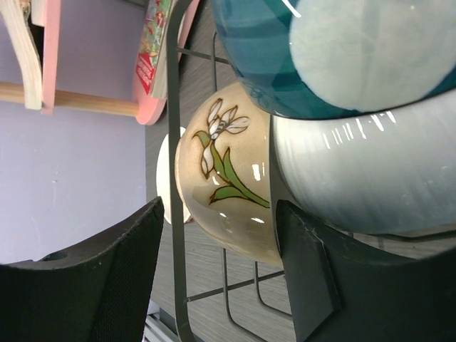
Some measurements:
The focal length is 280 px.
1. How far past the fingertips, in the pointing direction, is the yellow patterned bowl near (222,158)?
0.6 centimeters
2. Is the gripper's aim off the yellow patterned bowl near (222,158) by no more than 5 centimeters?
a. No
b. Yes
b.
